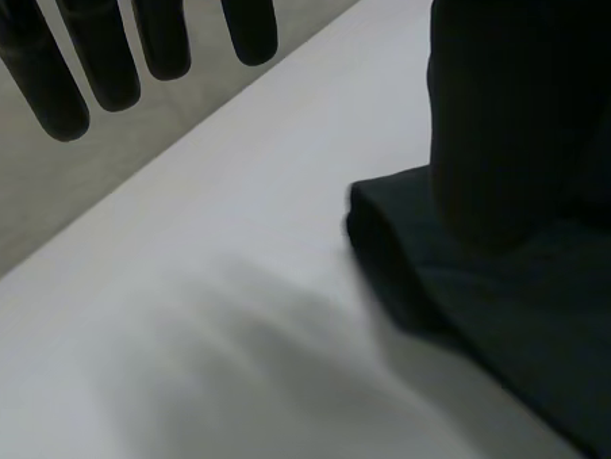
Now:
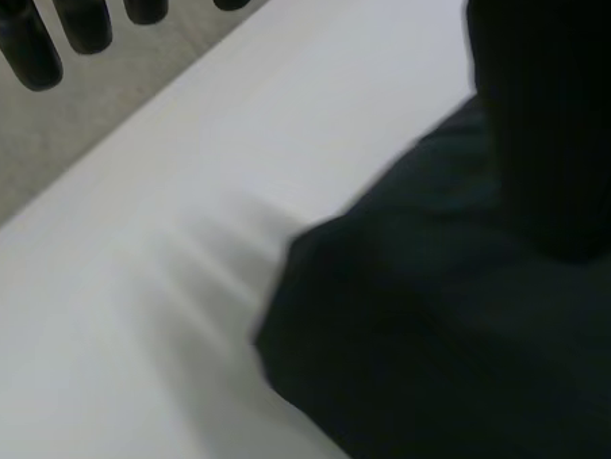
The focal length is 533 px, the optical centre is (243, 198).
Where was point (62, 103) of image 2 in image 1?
[49, 170]
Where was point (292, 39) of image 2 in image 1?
[287, 113]
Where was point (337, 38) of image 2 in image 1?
[334, 111]
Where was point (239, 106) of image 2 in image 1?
[234, 178]
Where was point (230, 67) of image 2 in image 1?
[222, 139]
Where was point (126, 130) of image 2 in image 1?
[111, 203]
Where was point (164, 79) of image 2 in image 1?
[153, 151]
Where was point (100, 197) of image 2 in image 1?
[81, 272]
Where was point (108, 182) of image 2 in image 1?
[91, 256]
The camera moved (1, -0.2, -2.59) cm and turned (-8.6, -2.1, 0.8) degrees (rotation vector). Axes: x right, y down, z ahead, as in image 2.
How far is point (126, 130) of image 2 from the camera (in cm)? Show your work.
In image 1: (111, 203)
Lens distortion: small
Corrected for the turn = (111, 203) rotated by (8.6, 2.1, -0.8) degrees = (130, 125)
Parallax in y = 125 - 130 = -5 px, too small to triangulate
Depth by eye ~ 54.4 cm
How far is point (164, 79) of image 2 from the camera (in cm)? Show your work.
In image 1: (153, 151)
Lens distortion: small
Corrected for the turn = (153, 151) rotated by (8.6, 2.1, -0.8) degrees = (170, 70)
Parallax in y = 70 - 79 = -9 px, too small to triangulate
Depth by eye ~ 57.4 cm
